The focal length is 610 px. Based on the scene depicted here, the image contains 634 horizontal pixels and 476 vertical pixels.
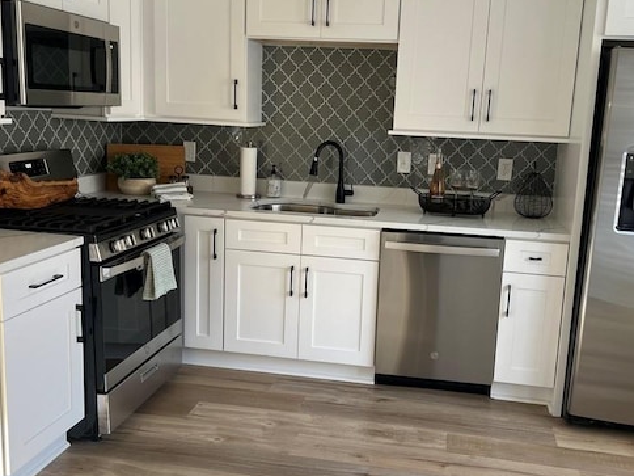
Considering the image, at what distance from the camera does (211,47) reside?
3363 mm

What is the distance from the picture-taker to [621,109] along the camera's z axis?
100 inches

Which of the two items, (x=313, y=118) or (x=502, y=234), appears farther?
(x=313, y=118)

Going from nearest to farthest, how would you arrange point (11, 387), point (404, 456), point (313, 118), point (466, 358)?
point (11, 387)
point (404, 456)
point (466, 358)
point (313, 118)

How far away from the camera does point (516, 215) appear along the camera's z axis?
3416mm

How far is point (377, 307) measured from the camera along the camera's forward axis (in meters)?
3.16

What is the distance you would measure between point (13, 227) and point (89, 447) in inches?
38.2

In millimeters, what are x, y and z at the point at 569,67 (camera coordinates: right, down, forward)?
(1260, -851, 2964)

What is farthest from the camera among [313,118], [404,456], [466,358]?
[313,118]

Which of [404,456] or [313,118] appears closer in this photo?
[404,456]

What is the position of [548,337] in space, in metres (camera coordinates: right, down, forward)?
(1.15, 0.50, 3.00)

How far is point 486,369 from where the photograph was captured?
122 inches

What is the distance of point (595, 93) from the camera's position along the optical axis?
8.88ft

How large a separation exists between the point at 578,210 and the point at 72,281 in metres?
2.22

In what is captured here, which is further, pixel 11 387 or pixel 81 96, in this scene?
pixel 81 96

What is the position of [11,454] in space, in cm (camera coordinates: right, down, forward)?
(-106, 75, 223)

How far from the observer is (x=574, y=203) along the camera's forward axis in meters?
2.87

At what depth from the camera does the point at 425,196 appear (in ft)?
11.0

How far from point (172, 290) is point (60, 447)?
2.75 feet

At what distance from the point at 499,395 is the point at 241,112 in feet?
6.76

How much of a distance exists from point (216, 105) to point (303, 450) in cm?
188

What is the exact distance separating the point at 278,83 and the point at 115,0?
991 millimetres

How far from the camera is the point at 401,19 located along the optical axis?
3.11 meters
